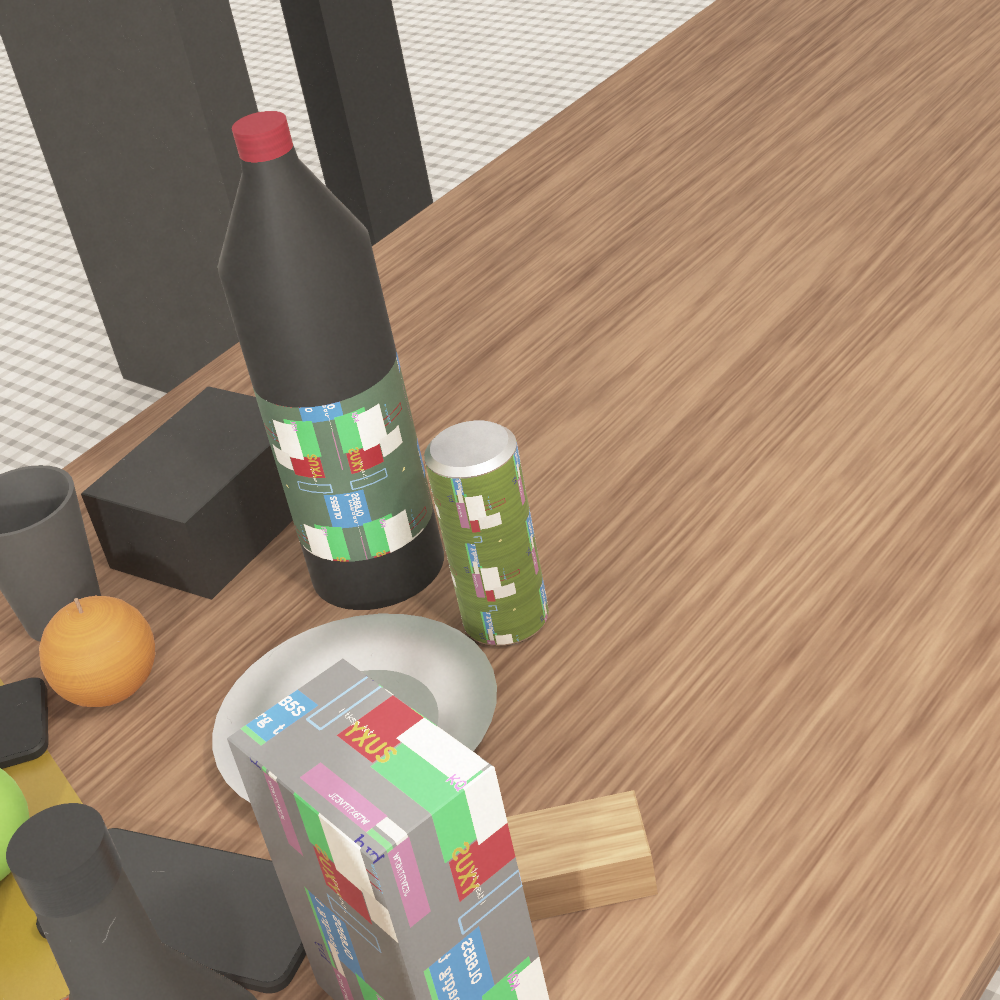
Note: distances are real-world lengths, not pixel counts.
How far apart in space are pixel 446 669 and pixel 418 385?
33.4 cm

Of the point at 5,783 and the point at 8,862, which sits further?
the point at 5,783

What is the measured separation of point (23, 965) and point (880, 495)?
1.898 feet

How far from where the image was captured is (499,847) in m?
0.68

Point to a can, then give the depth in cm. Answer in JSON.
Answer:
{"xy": [487, 531], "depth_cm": 92.3}

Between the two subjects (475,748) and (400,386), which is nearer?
(475,748)

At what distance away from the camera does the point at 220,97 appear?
7.301 ft

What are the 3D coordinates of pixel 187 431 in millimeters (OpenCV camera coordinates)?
(-213, -47, 1109)

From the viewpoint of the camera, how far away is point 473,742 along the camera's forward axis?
35.26 inches

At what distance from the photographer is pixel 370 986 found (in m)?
0.73

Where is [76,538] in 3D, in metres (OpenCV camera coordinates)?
(-0.266, 0.024, 1.024)

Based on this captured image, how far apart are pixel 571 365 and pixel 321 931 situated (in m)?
0.58

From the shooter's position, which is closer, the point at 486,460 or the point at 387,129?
the point at 486,460

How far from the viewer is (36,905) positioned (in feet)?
1.59

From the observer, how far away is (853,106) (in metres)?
1.49

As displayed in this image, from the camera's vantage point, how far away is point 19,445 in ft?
8.69

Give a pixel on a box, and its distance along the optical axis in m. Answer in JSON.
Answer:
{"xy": [192, 497], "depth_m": 1.044}

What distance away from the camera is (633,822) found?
2.663ft

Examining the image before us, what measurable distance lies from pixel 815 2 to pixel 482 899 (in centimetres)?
127.6
